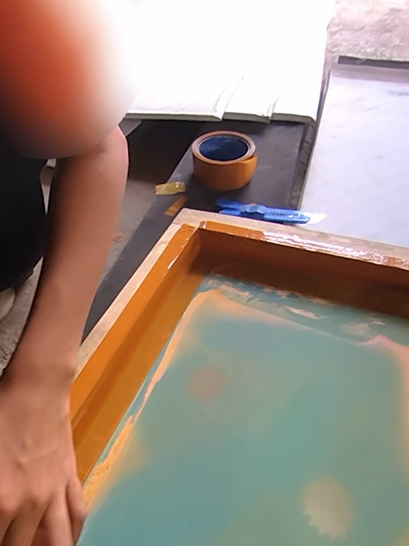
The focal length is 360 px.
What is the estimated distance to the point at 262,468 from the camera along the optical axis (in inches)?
11.37

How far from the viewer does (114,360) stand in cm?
34.9

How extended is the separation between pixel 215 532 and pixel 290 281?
27.3cm

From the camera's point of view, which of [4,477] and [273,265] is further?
[273,265]

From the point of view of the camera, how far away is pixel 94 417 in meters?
0.32

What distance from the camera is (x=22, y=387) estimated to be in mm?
245

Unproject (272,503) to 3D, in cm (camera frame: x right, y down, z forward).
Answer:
(5.1, 17.3, 27.0)

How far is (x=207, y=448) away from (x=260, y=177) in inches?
16.41

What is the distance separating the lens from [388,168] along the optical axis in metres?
0.60

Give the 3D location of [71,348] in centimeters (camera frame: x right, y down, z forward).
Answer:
(-10.0, 5.7, 27.2)

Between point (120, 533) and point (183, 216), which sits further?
point (183, 216)

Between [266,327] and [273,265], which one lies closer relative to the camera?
[266,327]

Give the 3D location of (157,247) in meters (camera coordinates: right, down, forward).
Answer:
(-0.056, -0.030, 0.426)

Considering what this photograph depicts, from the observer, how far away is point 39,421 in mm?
244

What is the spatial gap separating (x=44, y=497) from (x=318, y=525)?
18.9 centimetres

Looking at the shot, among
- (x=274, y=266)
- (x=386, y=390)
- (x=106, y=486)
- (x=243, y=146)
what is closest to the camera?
(x=106, y=486)

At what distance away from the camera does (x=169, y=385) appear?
0.34 m

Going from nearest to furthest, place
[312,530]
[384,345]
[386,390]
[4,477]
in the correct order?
[4,477] < [312,530] < [386,390] < [384,345]

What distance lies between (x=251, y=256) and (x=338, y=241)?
102 millimetres

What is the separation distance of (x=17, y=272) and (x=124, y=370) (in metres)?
0.28

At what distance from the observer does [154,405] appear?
12.95 inches

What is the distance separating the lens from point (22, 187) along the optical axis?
520 mm

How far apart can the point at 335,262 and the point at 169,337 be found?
0.20 metres
